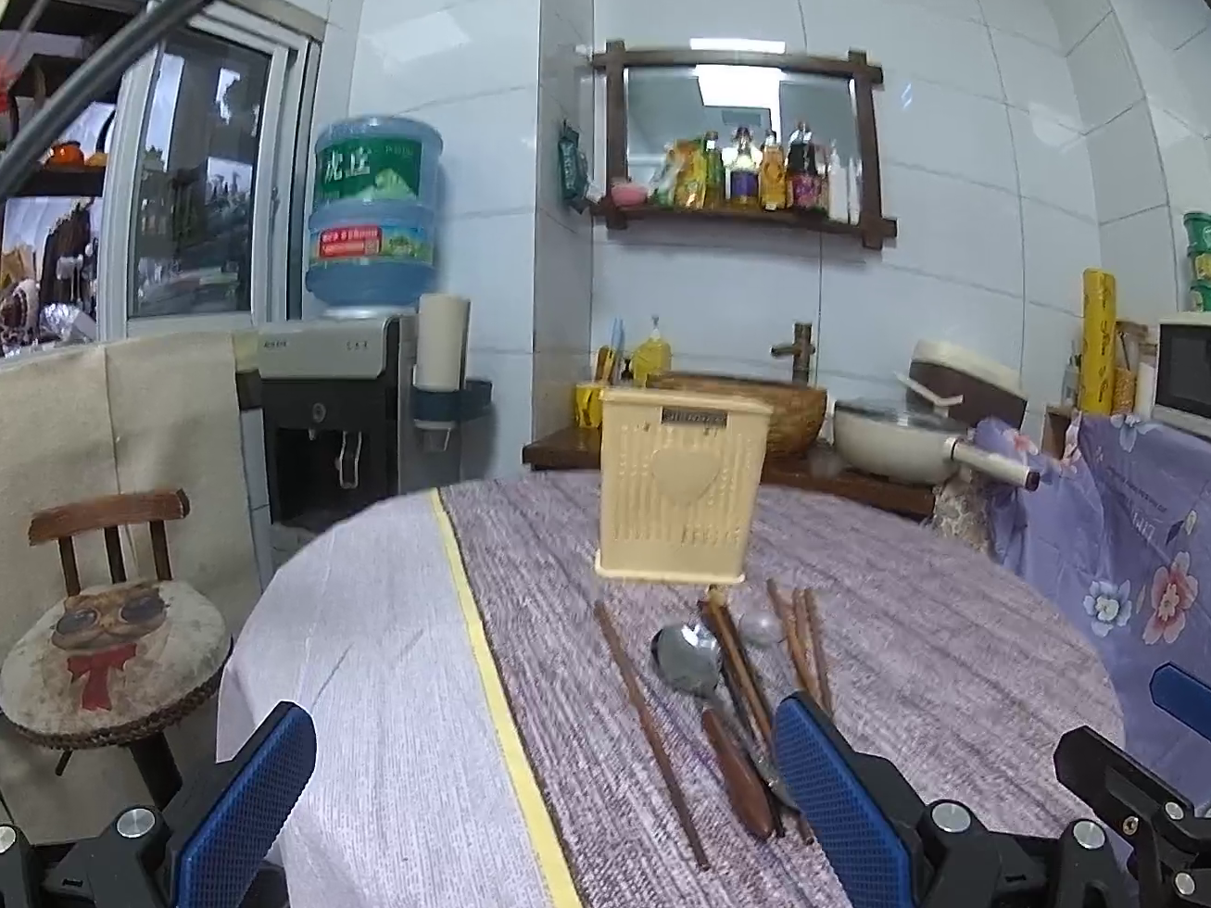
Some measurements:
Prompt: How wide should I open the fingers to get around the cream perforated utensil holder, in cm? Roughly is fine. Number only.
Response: 13

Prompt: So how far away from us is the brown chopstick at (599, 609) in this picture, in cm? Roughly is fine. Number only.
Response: 42

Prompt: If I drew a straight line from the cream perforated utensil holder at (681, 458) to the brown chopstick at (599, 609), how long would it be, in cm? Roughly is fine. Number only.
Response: 14

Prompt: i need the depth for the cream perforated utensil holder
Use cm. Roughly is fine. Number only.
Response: 44

